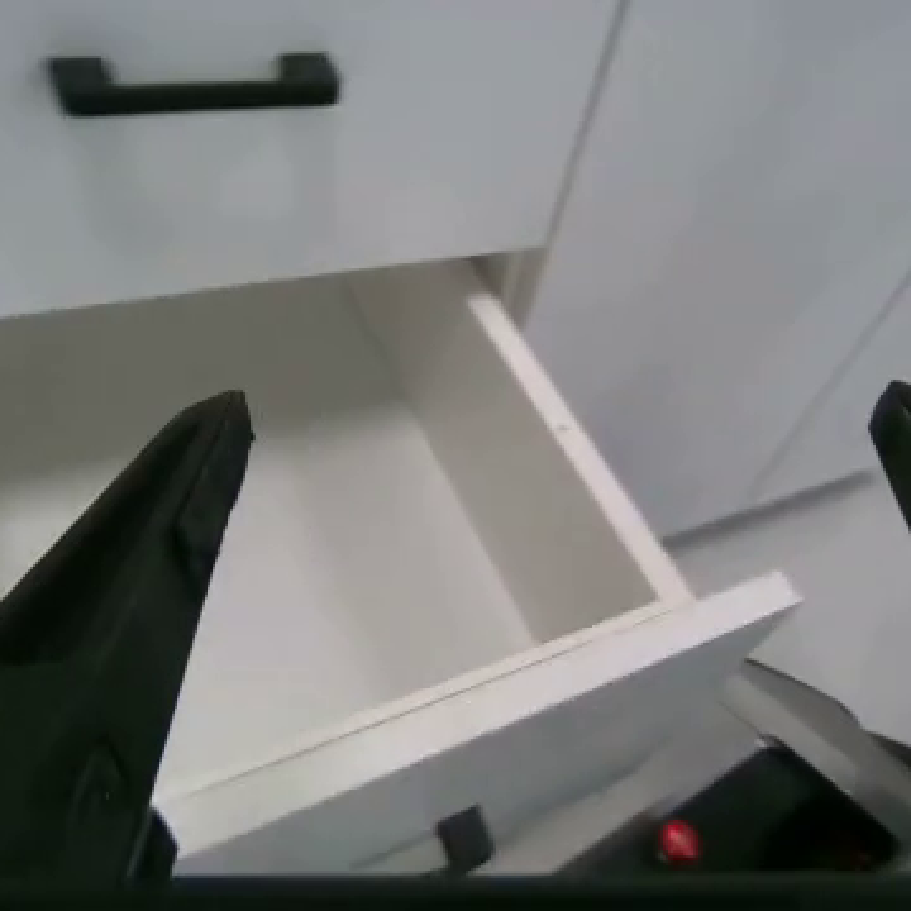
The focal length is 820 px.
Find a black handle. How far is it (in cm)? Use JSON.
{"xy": [92, 97], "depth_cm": 28.7}
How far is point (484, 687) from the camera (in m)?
0.29
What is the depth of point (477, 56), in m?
0.36
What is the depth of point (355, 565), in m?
0.51
